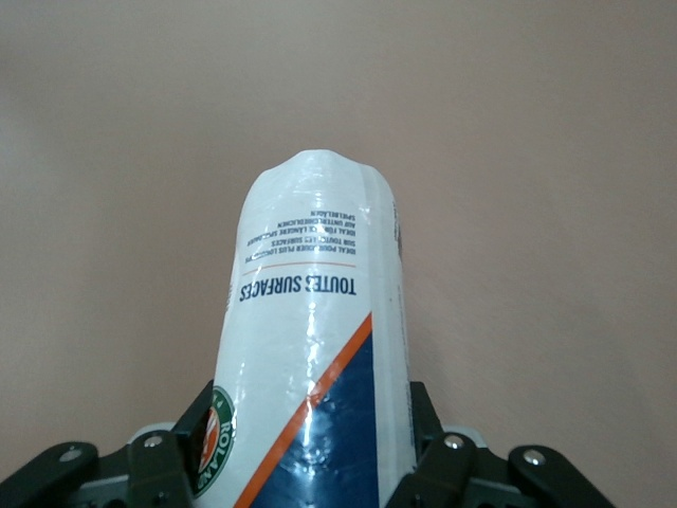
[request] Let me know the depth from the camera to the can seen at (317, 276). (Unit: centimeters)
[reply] I'd estimate 13.5 cm.
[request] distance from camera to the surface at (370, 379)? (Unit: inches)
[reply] 4.8 in from the camera.
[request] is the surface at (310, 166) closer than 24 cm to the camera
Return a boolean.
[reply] True
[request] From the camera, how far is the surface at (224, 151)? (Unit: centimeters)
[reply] 30.9 cm from the camera.
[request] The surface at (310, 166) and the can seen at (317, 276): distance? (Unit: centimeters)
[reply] 5.2 cm or so.
